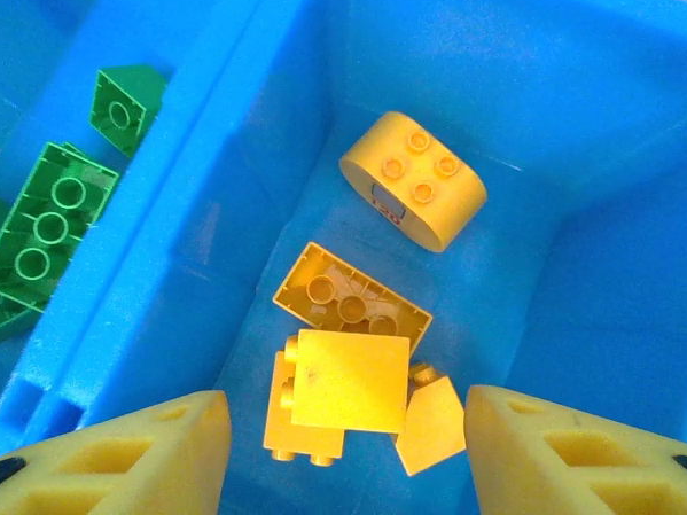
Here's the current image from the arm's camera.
If y counts upward from the bottom of the image, does min(y of the green cube at [129, 91], y of the yellow brick at [350, 382]) equal the y of the green cube at [129, 91]? Answer in JSON.
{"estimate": "no"}

In 'from the camera, the yellow brick at [350, 382] is on the ___ of the green cube at [129, 91]', which option is incorrect, left or right? Answer in JSON.
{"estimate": "left"}

On the horizontal interval spanning the centers of the yellow brick at [350, 382] and the green cube at [129, 91], which end, right or left, is the green cube at [129, 91] at? Answer in JSON.
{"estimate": "left"}

